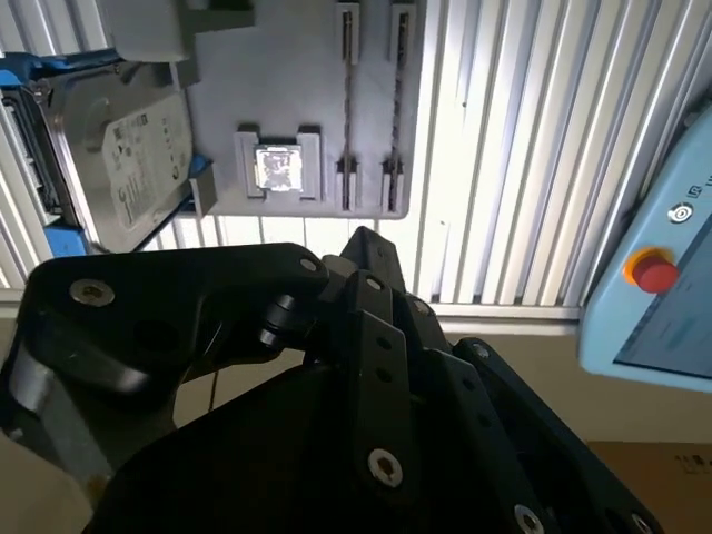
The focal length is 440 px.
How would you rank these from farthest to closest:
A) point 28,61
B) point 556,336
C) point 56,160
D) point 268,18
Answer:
point 556,336, point 268,18, point 56,160, point 28,61

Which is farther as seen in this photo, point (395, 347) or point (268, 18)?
point (268, 18)

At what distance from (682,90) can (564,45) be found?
9.8 centimetres

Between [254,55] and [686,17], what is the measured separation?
0.30 m

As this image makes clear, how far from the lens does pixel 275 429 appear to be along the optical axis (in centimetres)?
7.0

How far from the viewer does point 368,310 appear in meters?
0.10

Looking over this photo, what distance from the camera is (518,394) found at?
0.332 feet

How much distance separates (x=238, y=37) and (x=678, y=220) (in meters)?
0.36

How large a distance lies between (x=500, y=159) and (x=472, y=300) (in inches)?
5.52

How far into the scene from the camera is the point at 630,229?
354 millimetres

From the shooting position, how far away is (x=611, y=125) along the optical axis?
33.4 cm

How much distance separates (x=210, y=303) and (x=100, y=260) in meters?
0.02

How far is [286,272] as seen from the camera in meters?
0.10

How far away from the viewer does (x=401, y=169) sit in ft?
1.12

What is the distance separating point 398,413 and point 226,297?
0.04m

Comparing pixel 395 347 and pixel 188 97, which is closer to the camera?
pixel 395 347

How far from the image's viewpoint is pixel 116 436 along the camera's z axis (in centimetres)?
6.4

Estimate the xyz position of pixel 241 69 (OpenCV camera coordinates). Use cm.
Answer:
(-8.1, -14.1, 31.4)

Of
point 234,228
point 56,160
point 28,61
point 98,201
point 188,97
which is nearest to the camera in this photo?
point 28,61

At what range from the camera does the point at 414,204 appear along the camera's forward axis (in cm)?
37.3

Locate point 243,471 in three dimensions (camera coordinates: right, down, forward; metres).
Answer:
(-0.016, 0.029, 0.061)

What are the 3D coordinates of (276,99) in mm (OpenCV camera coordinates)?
(-58, -123, 324)

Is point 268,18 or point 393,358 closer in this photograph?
point 393,358
